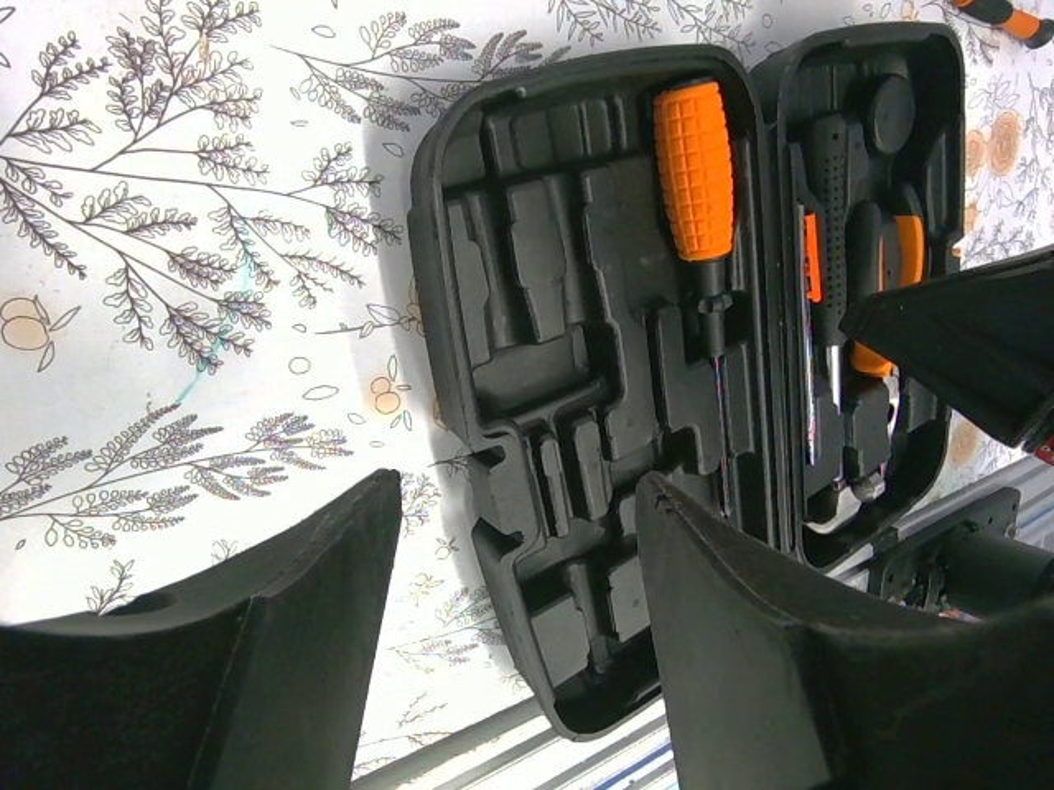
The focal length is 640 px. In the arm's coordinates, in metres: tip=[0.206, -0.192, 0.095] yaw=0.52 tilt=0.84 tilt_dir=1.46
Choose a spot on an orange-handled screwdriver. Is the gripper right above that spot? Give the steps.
Orange-handled screwdriver: at (694, 148)
Spot straight below the gripper: (382, 410)
Gap right in the image ≈ 0.108 m
Gap up in the image ≈ 0.089 m
Image right, in the arm's axes = (cos(yaw), sin(yaw)) = (cos(0.52), sin(0.52)) = (0.868, 0.497)
Image up, in the arm's axes = (-sin(yaw), cos(yaw)) = (-0.497, 0.868)
Move = gap right × image right + gap up × image up = 0.108 × (0.868, 0.497) + 0.089 × (-0.497, 0.868) = (0.050, 0.131) m
Goal = tip + move = (0.206, -0.192) + (0.050, 0.131) = (0.256, -0.061) m
Length of the move = √(0.050² + 0.131²) = 0.140 m
Lined up (within 0.02 m)? 0.140 ≥ 0.02, so no
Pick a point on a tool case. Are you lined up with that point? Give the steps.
Tool case: at (577, 382)
Spot straight below the gripper: (382, 410)
Gap right in the image ≈ 0.073 m
Gap up in the image ≈ 0.004 m
Image right, in the arm's axes = (cos(yaw), sin(yaw)) = (cos(0.52), sin(0.52)) = (0.868, 0.497)
Image up, in the arm's axes = (-sin(yaw), cos(yaw)) = (-0.497, 0.868)
Move = gap right × image right + gap up × image up = 0.073 × (0.868, 0.497) + 0.004 × (-0.497, 0.868) = (0.061, 0.040) m
Goal = tip + move = (0.206, -0.192) + (0.061, 0.040) = (0.267, -0.152) m
Length of the move = √(0.061² + 0.040²) = 0.073 m
Lined up (within 0.02 m)? 0.073 ≥ 0.02, so no
